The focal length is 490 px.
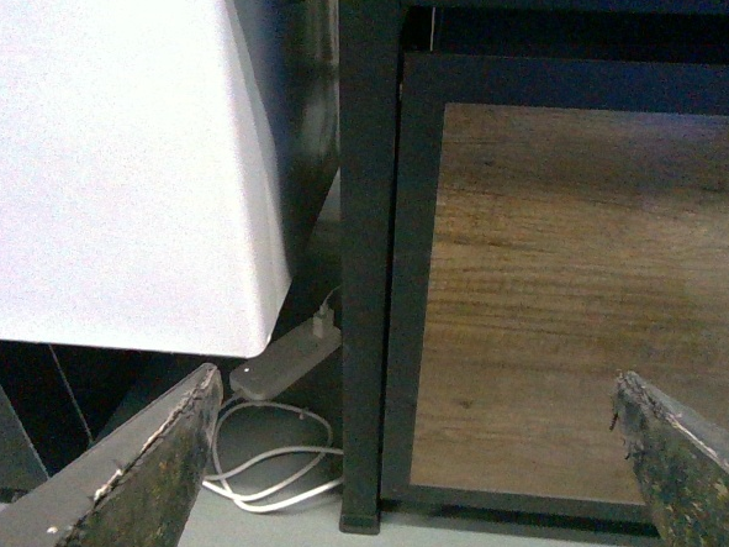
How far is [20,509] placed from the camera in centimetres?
6.1

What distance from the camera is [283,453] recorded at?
692 mm

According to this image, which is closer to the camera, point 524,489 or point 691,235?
point 691,235

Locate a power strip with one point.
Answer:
(288, 356)

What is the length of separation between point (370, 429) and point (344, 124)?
30.1 centimetres

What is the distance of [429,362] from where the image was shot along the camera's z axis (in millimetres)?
429

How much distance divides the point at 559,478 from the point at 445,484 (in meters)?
0.12

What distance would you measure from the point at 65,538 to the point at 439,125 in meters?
0.30

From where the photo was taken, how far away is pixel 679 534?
8.0cm

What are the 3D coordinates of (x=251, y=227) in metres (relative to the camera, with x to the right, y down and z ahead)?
(-0.071, -0.028, 0.309)

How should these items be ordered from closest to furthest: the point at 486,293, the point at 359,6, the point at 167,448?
the point at 167,448, the point at 359,6, the point at 486,293

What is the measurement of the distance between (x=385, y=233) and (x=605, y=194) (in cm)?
15.2

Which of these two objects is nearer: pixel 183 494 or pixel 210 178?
pixel 183 494

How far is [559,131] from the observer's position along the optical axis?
311 millimetres

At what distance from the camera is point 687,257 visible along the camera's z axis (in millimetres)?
351

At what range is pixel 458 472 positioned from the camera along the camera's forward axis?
516 mm

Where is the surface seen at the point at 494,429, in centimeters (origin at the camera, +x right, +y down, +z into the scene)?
(12.5, 15.0, 47.1)

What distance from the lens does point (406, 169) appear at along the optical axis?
33.1 centimetres
